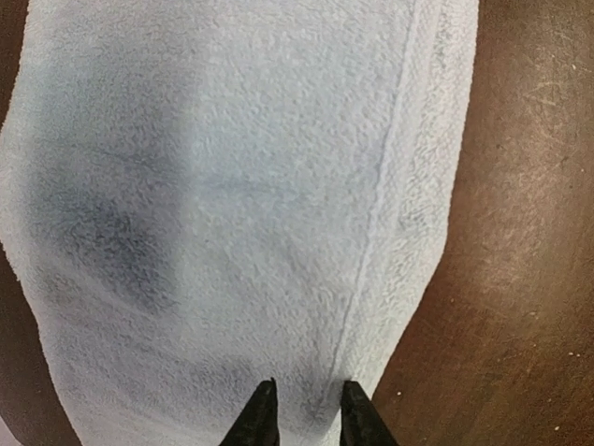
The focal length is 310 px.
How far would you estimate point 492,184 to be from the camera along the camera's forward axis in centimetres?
8.5

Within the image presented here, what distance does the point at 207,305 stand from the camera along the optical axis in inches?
4.00

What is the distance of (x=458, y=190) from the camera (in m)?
0.088

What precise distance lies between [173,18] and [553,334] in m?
0.181

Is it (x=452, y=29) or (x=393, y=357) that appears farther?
(x=393, y=357)

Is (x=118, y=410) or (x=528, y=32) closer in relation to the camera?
(x=528, y=32)

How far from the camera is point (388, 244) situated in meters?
0.088

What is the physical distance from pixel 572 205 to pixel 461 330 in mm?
61

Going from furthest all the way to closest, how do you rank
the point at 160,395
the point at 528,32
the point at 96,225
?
the point at 160,395, the point at 96,225, the point at 528,32

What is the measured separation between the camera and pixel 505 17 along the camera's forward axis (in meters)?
0.070

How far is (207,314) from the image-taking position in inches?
4.04

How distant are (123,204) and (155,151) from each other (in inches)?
0.91

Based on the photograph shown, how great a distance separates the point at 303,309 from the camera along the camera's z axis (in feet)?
0.315

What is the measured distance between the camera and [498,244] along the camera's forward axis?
0.292 feet

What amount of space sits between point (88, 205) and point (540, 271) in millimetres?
166

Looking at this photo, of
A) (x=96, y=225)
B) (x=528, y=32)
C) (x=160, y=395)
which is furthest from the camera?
(x=160, y=395)

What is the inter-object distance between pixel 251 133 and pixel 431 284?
0.075 meters

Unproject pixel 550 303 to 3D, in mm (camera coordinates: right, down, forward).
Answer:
(96, 30, 90)

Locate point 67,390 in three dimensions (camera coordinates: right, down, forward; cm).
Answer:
(-14.1, 10.0, 13.8)

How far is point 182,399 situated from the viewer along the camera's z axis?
0.119 metres

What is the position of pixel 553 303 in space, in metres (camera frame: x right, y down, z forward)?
(0.098, 0.030, 0.090)

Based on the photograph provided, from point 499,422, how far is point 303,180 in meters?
0.146
